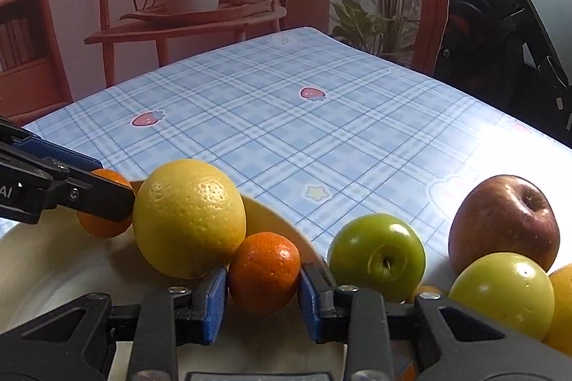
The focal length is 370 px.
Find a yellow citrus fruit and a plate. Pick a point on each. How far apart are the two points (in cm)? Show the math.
Yellow citrus fruit: at (188, 215), depth: about 15.9 cm
Plate: at (44, 265), depth: about 18.5 cm
Offset in the image plane: about 9.8 cm
Depth offset = 18.5 - 15.9 = 2.6 cm
Straight-line distance = sqrt(offset in the image plane^2 + depth offset^2) = sqrt(9.8^2 + 2.6^2) = 10.1 cm
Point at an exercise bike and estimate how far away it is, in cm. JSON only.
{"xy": [499, 55], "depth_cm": 86.9}
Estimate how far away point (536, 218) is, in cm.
14.0
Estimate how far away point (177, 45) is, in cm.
80.3
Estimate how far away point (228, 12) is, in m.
0.785
